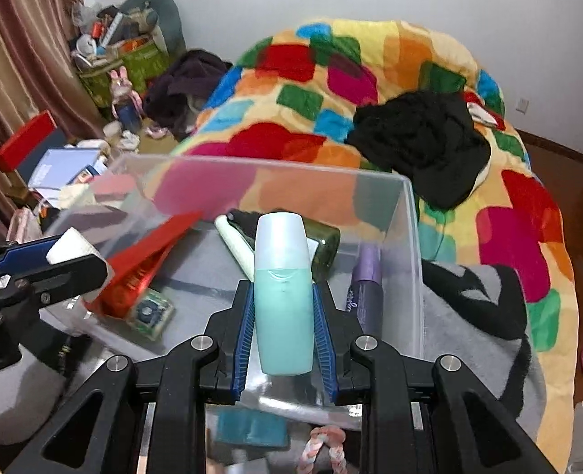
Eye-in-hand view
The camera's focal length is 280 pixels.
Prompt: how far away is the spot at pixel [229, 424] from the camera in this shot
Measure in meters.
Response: Roughly 0.117 m from the viewpoint.

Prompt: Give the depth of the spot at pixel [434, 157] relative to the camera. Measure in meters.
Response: Estimated at 0.487 m.

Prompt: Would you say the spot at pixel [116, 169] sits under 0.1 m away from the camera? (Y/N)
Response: N

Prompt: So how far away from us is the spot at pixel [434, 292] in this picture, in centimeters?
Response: Approximately 18.9 cm.

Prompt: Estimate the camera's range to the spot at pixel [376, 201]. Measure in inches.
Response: Maybe 8.0 in.

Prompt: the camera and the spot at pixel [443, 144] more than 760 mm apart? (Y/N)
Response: N

